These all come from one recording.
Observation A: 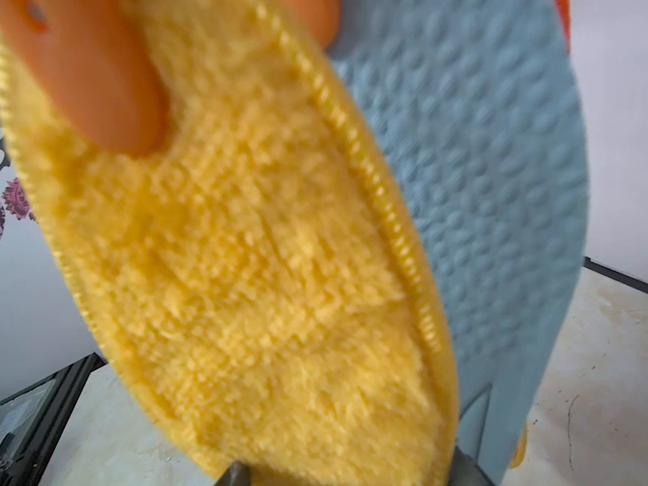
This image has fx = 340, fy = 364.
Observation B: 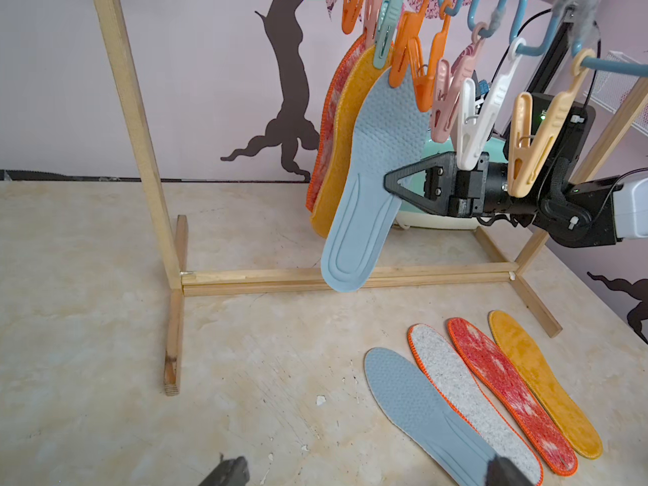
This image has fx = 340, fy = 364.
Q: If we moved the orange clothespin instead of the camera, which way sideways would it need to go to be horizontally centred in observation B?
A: left
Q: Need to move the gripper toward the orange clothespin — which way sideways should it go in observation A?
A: left
